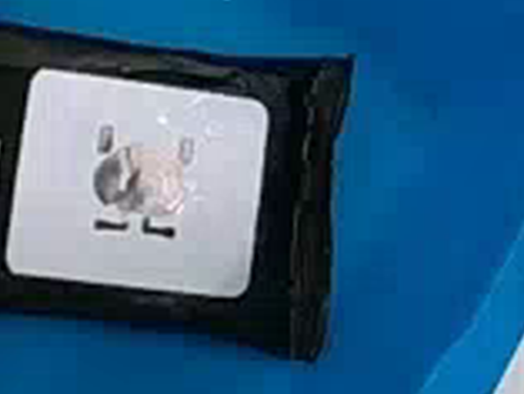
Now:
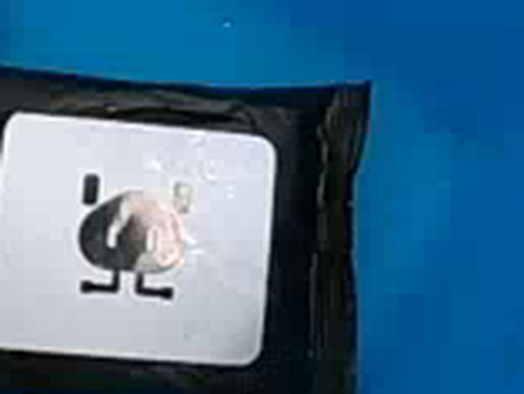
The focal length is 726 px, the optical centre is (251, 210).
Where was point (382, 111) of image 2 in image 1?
[363, 83]
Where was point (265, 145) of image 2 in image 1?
[259, 107]
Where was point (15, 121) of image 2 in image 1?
[39, 76]
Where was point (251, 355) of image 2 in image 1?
[240, 289]
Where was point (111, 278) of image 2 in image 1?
[121, 218]
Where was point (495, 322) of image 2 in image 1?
[448, 267]
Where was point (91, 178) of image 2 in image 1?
[106, 129]
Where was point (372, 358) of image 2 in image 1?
[343, 298]
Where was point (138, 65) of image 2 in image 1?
[148, 30]
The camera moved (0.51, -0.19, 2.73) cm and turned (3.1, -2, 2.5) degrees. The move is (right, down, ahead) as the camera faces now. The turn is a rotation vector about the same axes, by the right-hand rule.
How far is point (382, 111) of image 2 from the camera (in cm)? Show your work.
In image 1: (363, 83)
Lens distortion: small
Without the rotation = (363, 83) rotated by (-3.1, 2, -2.5) degrees = (383, 117)
Shift in y = 117 - 111 = 6 px, too small to triangulate
Estimated depth ~ 20.6 cm
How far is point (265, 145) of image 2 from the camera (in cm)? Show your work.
In image 1: (259, 107)
Lens distortion: small
Without the rotation = (259, 107) rotated by (-3.1, 2, -2.5) degrees = (281, 146)
Shift in x = 281 - 265 = 16 px
Pixels from centre = 281 - 251 = 30 px
Depth = (focal length * move right - pixels from centre * move ahead) / shift = (726 * 0.51 - 30 * 2.73) / 16 = (370.26 - 81.9) / 16 = 288.36 / 16 = 18.0 cm
